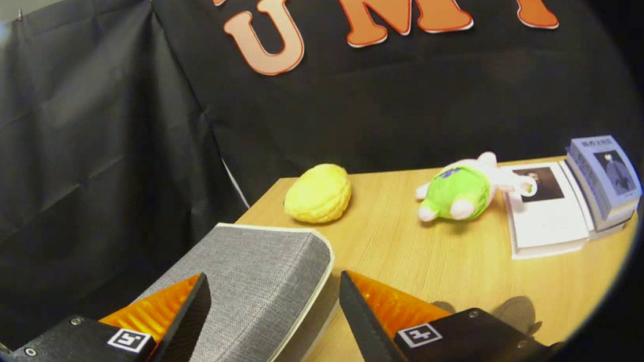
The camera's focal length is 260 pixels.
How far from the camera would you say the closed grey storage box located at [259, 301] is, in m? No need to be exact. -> approx. 0.23 metres
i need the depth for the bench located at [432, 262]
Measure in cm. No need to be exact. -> approx. 39 centimetres
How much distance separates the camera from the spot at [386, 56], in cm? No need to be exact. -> approx. 60 centimetres
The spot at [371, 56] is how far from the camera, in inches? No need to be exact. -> approx. 24 inches
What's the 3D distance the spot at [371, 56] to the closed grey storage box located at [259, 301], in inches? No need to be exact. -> approx. 27 inches
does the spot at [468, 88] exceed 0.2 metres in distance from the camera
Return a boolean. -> true
